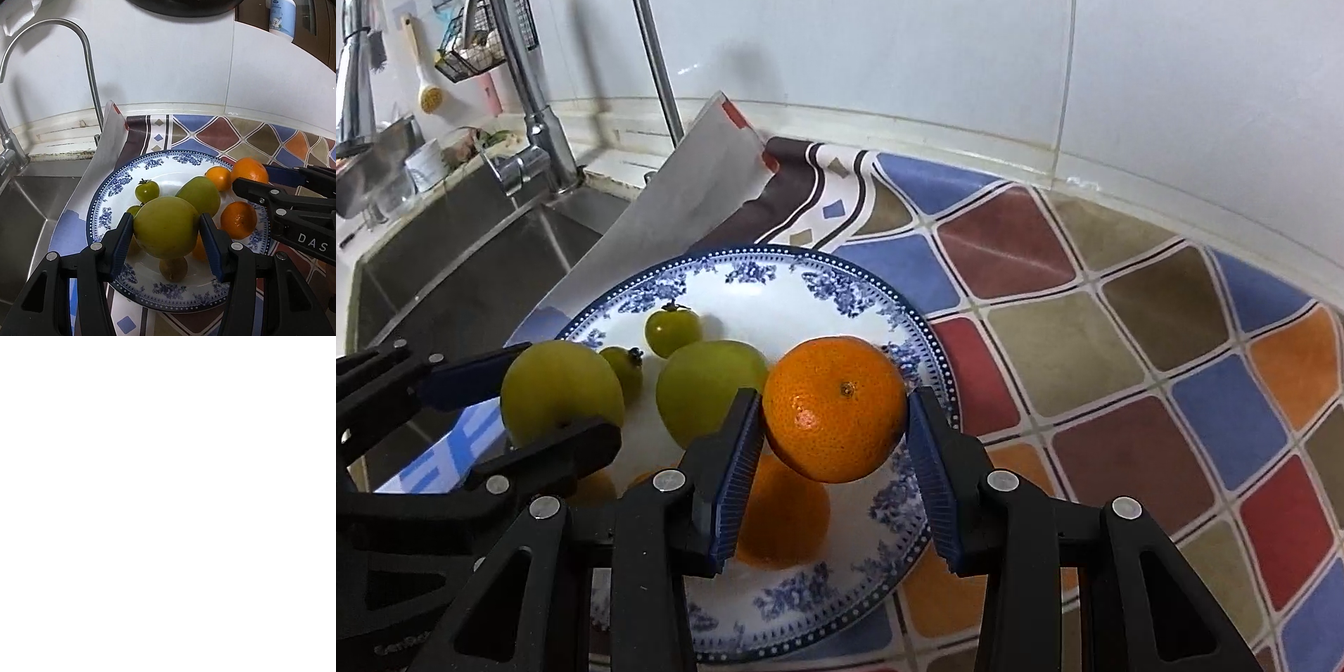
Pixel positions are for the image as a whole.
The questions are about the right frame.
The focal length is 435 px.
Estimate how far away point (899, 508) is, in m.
0.139
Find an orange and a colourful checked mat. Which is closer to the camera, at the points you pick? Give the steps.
Orange: pixel (837, 411), depth ≈ 10.5 cm
Colourful checked mat: pixel (1180, 360), depth ≈ 17.3 cm
Depths: 10.5 < 17.3
Closer to the camera: orange
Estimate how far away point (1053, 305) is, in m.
0.213
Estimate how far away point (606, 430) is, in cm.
11.6
